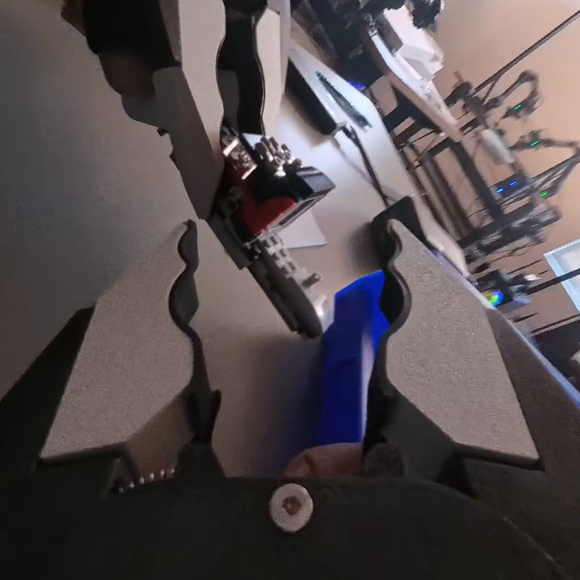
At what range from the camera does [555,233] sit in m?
3.27

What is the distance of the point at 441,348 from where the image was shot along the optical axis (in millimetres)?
82

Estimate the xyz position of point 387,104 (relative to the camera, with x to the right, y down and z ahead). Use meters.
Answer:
(1.132, -2.170, 4.025)

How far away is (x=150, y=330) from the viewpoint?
84 millimetres

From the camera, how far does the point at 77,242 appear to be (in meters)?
0.18

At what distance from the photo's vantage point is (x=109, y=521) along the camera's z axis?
0.05 meters

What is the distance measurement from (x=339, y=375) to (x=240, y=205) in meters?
0.12

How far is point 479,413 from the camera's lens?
7.0cm

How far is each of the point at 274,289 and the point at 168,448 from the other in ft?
0.38

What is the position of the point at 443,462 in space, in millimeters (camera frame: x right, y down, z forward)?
(27, 30, 67)

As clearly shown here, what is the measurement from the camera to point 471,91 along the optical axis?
267.5 cm

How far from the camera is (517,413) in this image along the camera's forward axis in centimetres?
7.0

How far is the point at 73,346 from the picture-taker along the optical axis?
8.0 centimetres

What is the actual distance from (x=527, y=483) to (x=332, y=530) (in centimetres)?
3.4

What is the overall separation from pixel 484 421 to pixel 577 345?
11.985 feet

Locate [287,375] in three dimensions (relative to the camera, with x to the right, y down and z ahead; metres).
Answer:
(-0.001, 0.054, 0.243)

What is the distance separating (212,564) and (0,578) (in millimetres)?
27
